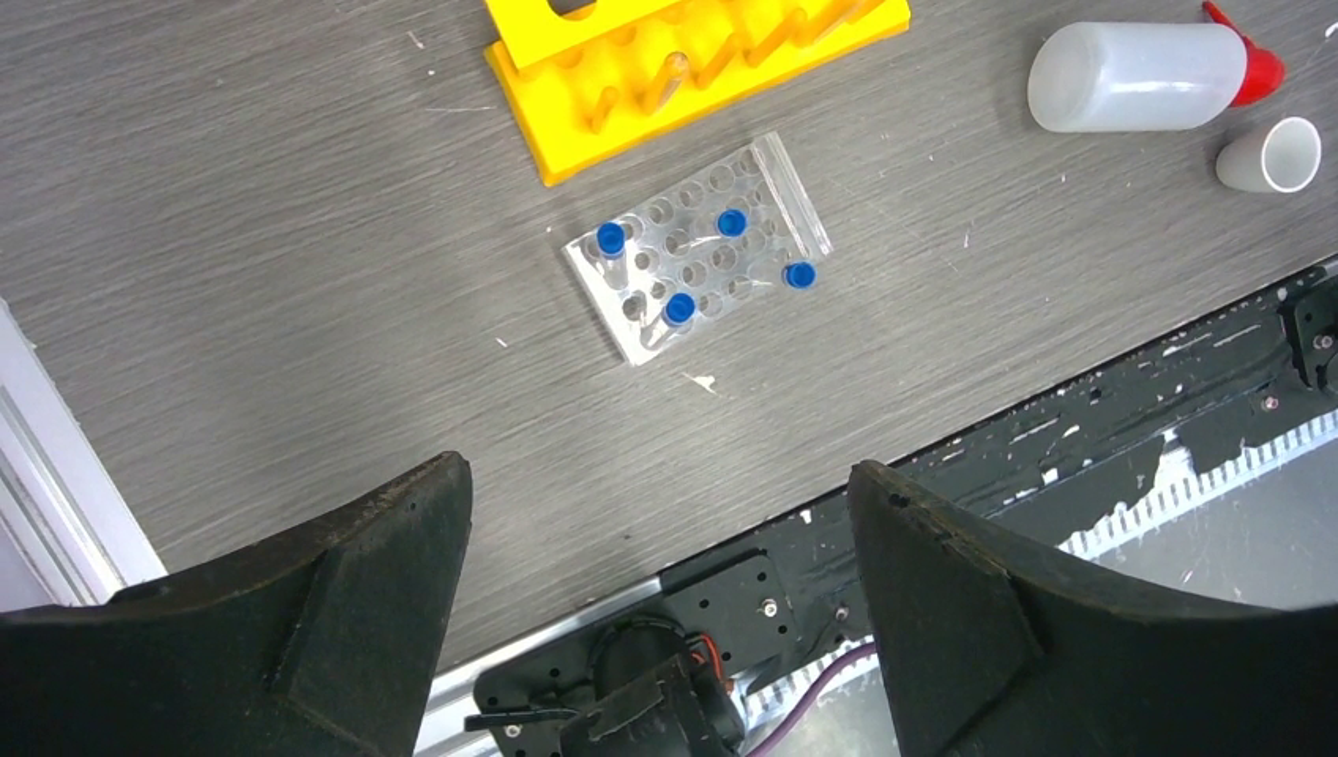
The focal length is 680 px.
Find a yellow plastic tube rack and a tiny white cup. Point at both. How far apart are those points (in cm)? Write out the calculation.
Yellow plastic tube rack: at (620, 70), depth ≈ 36.6 cm
Tiny white cup: at (1270, 158), depth ≈ 42.7 cm
Gap across the image ≈ 40.8 cm
Depth gap = 42.7 − 36.6 = 6.1 cm
Total distance = √(gap across the image² + depth gap²) = √(40.8² + 6.1²) = 41.3 cm
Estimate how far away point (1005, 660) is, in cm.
7.9
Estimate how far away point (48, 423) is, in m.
0.35
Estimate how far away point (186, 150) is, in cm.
34.7
